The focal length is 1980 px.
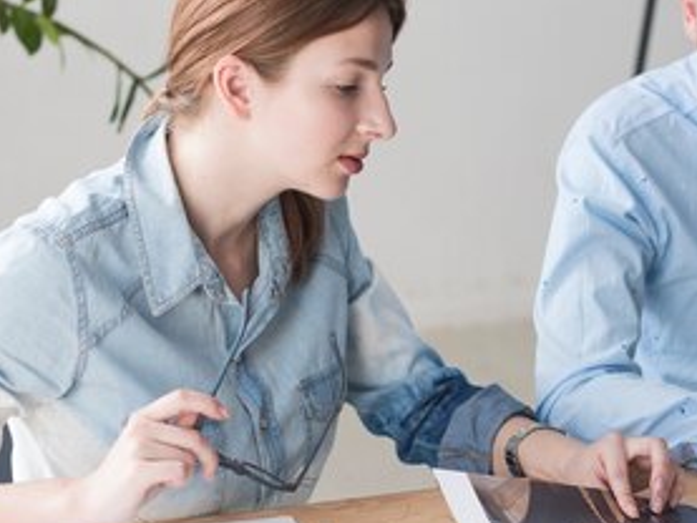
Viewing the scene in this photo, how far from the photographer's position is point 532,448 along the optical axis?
70.5 inches

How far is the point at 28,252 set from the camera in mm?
1677

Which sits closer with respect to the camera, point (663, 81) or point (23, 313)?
point (23, 313)

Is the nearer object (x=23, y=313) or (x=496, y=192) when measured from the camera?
(x=23, y=313)

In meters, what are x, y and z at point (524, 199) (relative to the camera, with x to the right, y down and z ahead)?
(0.38, -0.13, 4.26)

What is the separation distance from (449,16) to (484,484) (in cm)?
254

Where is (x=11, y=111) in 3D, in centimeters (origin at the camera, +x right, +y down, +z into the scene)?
(-66, -29, 391)

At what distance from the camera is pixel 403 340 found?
193 centimetres

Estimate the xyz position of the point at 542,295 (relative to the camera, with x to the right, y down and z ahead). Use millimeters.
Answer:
(201, 35, 2048)

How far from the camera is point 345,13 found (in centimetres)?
174

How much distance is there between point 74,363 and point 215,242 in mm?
187

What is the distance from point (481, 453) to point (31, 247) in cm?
47

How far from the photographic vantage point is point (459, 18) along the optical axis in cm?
409

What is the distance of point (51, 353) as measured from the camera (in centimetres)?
169

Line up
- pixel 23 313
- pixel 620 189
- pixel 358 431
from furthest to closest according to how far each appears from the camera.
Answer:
pixel 358 431
pixel 620 189
pixel 23 313

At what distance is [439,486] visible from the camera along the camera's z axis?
167 centimetres

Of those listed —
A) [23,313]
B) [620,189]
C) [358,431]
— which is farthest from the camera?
[358,431]

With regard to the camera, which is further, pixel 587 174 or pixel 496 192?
pixel 496 192

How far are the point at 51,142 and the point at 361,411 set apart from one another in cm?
210

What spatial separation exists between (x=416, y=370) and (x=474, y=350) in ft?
7.22

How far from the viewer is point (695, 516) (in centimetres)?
163

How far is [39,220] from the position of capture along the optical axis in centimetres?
171

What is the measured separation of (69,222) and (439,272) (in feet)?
8.50
